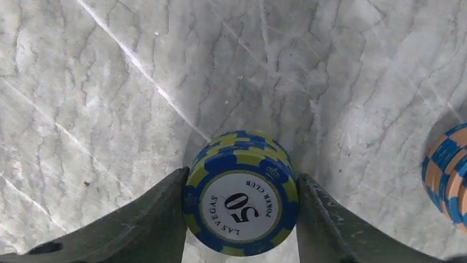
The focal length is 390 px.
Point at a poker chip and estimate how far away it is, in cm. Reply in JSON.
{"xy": [239, 191], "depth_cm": 12.7}
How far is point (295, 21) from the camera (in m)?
0.133
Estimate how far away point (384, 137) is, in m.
0.146
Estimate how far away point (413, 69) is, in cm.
13.8
